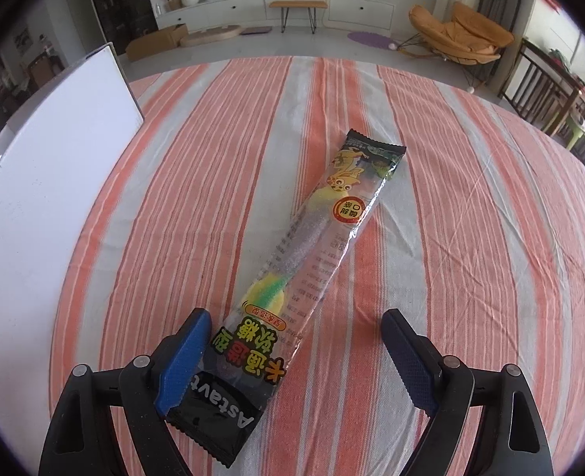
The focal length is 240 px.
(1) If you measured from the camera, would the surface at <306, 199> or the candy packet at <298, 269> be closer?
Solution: candy packet at <298, 269>
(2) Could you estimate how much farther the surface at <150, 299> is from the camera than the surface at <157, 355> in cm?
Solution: 4.9
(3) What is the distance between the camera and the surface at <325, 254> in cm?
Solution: 11.3
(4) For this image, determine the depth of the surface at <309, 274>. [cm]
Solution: 10.9
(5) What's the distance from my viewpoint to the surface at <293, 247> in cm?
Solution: 11.8
